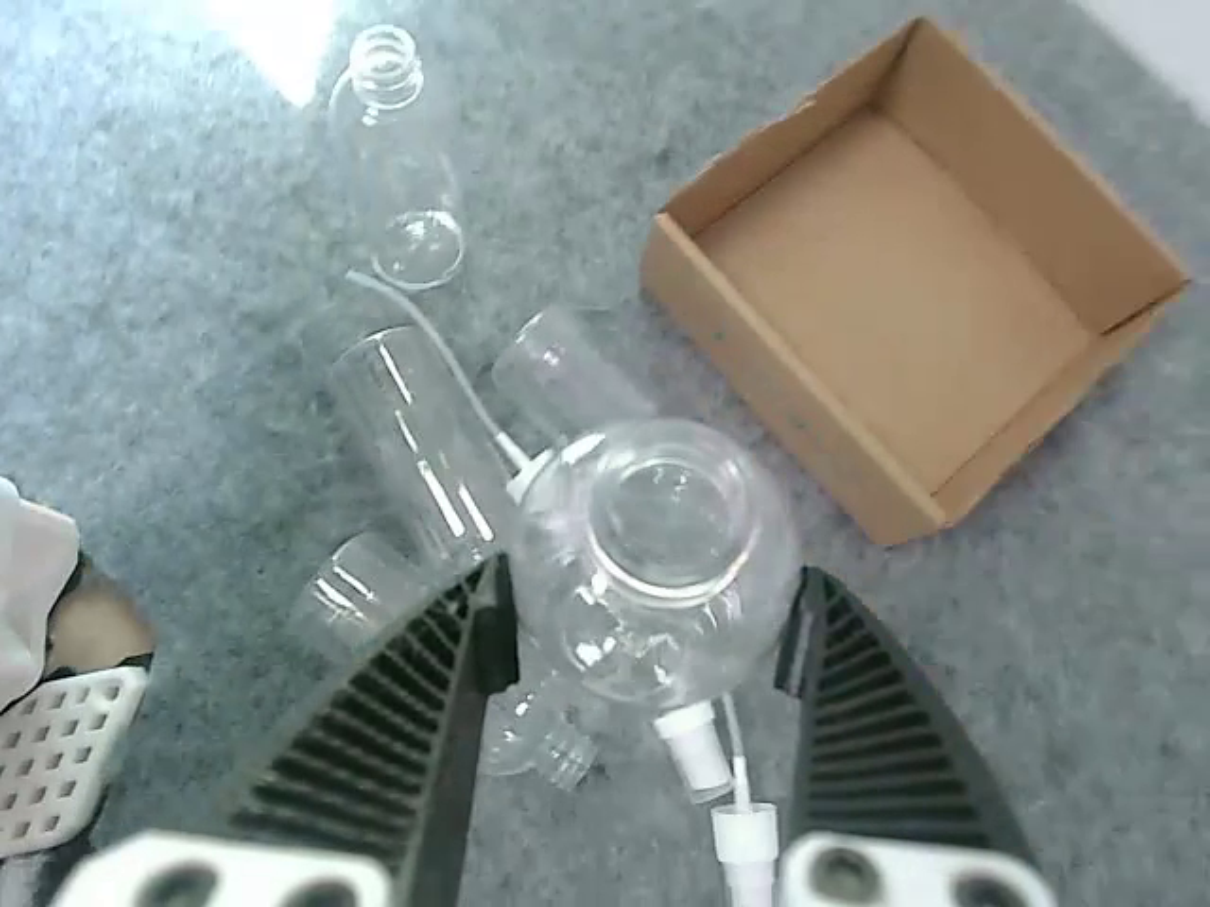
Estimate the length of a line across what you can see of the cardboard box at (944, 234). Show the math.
Physical size: about 16.5 cm
Edges: (759, 414), (1049, 133)
Apparent size = sqrt((1049 - 759)^2 + (414 - 133)^2) = 404 px
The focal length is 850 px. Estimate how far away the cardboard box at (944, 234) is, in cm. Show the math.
Distance from the camera = focal length * physical size / apparent size = 850 * 16.5 / 404 = 34.7 cm
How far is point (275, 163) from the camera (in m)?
0.367
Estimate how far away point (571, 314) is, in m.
0.361
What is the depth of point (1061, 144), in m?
0.346
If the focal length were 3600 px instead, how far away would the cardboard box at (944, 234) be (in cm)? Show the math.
Distance from the camera = focal length * physical size / apparent size = 3600 * 16.5 / 404 = 147.0 cm
